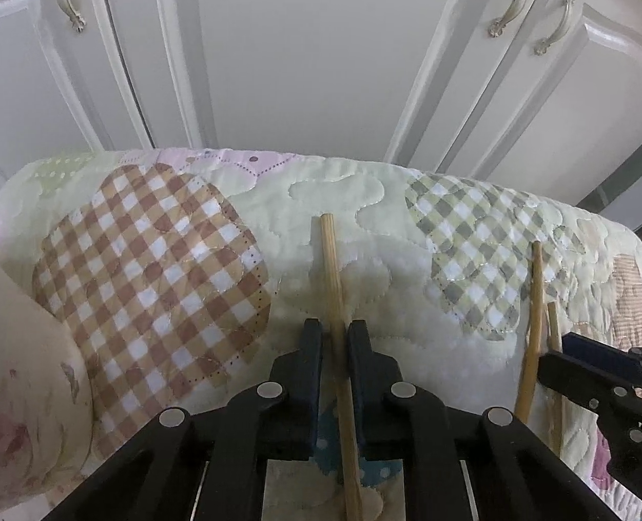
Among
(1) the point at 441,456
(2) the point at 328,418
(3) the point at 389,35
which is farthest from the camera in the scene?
(3) the point at 389,35

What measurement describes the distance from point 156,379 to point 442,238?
146mm

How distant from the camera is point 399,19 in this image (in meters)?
0.24

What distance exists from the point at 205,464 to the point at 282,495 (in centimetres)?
5.4

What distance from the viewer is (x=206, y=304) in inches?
4.92

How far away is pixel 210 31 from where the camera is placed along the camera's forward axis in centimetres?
24.4

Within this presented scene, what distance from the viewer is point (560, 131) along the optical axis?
0.37 meters

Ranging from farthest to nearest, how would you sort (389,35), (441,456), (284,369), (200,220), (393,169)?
(389,35), (393,169), (200,220), (284,369), (441,456)

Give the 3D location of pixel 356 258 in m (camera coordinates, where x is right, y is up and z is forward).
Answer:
(0.016, 0.001, 0.140)

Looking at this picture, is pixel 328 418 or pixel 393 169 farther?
pixel 393 169

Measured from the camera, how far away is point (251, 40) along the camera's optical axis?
0.860ft

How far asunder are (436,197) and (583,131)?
0.47 meters

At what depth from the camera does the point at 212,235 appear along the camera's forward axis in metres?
0.14

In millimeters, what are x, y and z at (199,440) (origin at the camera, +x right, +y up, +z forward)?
(-30, -44, 64)

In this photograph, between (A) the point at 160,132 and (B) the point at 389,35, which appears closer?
(B) the point at 389,35

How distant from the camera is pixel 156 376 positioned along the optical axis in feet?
0.36

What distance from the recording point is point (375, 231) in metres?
0.15

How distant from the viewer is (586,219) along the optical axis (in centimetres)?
17.3

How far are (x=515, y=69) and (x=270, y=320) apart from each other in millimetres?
400

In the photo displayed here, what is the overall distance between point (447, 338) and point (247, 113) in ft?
1.14

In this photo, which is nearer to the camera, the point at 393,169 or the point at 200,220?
the point at 200,220

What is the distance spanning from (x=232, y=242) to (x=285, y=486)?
4.16 inches

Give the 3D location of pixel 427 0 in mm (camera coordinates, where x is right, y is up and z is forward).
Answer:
(102, 255, 218)
